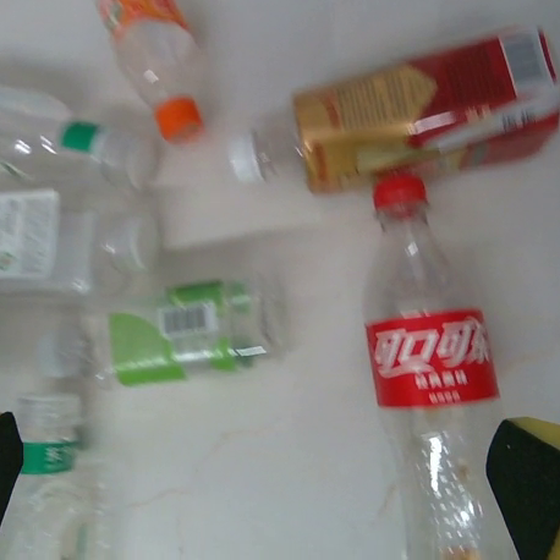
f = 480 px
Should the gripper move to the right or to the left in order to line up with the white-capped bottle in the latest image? Left
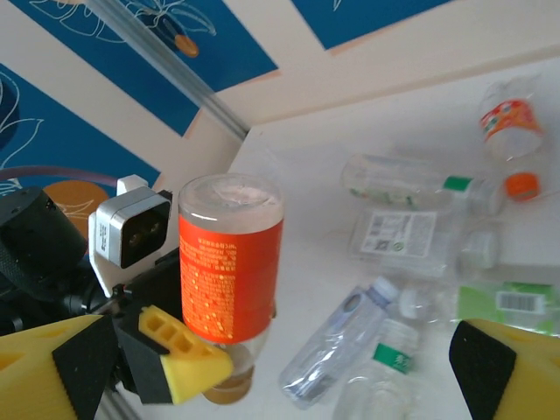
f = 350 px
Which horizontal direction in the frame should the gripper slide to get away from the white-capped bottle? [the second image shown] Left
